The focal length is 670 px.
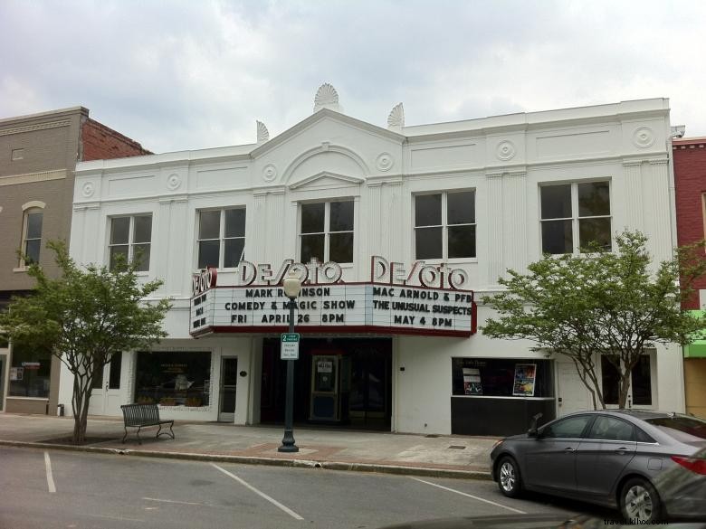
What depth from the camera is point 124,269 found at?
17.2 m

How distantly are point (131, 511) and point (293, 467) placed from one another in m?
4.86

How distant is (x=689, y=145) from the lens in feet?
56.8

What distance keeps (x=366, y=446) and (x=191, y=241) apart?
9.59 m

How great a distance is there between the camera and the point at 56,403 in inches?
890

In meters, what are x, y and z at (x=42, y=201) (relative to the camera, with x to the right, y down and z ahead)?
(-11.17, -2.28, 24.08)

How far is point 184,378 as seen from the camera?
854 inches

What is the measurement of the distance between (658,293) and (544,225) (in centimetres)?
669

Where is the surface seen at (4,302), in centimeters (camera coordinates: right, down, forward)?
(-1250, 136, 2402)

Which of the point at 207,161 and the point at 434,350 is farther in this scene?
the point at 207,161

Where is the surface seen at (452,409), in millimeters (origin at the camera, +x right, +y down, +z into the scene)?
(2675, 3908, 18094)

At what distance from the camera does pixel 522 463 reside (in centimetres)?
1022

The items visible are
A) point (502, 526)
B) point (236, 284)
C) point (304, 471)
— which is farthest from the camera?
point (236, 284)

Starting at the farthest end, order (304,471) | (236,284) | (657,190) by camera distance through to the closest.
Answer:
(236,284) > (657,190) > (304,471)

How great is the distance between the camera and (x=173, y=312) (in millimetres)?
21438

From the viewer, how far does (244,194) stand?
2155 cm

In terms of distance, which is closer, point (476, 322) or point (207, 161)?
point (476, 322)

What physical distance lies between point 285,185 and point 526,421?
9947 millimetres

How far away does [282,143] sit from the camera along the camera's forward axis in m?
21.3

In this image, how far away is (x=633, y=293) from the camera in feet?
39.4

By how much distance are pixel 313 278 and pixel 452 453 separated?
5.84 meters

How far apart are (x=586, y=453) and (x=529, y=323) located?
4034mm
